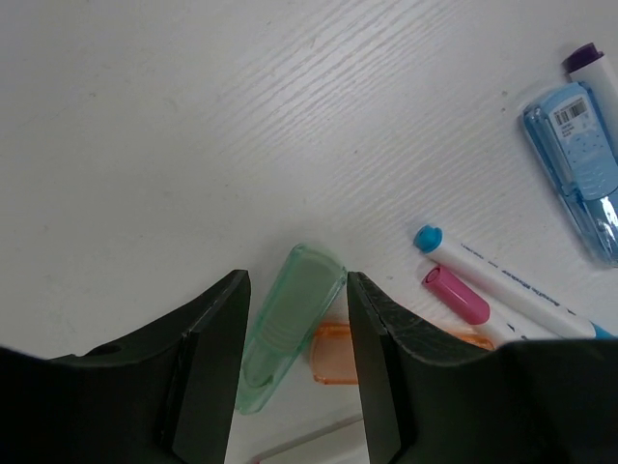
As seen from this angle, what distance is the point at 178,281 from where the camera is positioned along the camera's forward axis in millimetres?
174

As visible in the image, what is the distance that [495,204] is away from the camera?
0.172 m

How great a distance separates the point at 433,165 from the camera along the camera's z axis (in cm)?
16.8

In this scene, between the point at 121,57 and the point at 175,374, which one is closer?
the point at 175,374

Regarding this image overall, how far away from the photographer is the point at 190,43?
0.522ft

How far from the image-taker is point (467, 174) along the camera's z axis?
16.9 cm

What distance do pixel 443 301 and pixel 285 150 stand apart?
0.100 metres

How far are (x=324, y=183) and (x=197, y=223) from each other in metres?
0.060

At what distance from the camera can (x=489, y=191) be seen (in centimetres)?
17.1

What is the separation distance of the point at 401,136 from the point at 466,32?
0.052 metres

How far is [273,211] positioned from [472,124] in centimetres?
9.6

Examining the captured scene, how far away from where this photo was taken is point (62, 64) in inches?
6.27

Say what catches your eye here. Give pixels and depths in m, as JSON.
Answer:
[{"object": "purple pen", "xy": [584, 60], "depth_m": 0.157}, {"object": "orange marker", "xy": [333, 353], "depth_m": 0.168}, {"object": "translucent green marker", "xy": [291, 324], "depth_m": 0.169}]

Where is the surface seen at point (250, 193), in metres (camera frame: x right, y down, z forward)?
(-0.027, -0.019, 0.169)

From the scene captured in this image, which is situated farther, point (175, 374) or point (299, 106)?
point (299, 106)

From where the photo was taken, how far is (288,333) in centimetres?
16.9

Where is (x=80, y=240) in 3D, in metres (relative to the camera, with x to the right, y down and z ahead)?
(-0.105, 0.001, 0.170)
